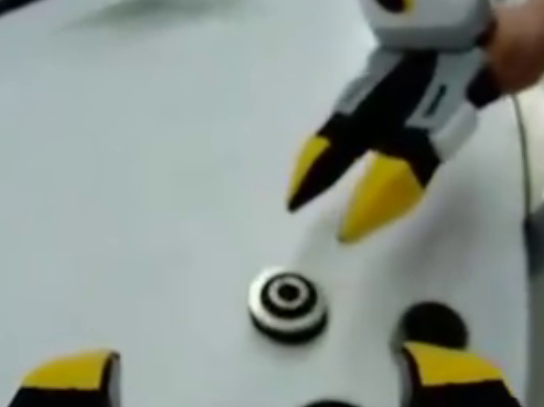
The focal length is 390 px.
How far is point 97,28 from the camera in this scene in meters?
0.623

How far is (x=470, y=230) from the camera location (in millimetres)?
268

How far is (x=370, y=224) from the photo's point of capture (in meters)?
0.197

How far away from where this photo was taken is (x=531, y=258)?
10.58 inches

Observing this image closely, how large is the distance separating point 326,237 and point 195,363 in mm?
120

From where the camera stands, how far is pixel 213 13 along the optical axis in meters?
0.674

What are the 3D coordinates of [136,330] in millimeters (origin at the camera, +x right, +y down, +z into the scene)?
(-75, 72, 204)

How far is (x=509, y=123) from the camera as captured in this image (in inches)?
15.45

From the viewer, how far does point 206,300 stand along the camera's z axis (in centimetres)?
22.2

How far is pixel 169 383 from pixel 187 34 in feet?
1.781

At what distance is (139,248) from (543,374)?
288 mm

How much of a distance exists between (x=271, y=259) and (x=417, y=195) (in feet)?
0.327

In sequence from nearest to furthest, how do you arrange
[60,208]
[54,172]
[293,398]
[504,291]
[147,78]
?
[293,398]
[504,291]
[60,208]
[54,172]
[147,78]

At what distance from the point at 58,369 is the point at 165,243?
168 millimetres

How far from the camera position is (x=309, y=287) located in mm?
210

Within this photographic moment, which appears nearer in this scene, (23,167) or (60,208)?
(60,208)

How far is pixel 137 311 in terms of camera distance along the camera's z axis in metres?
0.213

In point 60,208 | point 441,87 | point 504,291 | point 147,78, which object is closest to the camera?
point 441,87

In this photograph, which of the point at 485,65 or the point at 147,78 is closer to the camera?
the point at 485,65

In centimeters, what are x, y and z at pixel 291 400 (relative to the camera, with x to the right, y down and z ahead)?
(1.1, 9.9, 17.9)

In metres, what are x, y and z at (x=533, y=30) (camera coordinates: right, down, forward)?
(0.184, -0.114, 0.209)

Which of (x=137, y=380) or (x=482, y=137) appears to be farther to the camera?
(x=482, y=137)

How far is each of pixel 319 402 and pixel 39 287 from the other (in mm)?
182
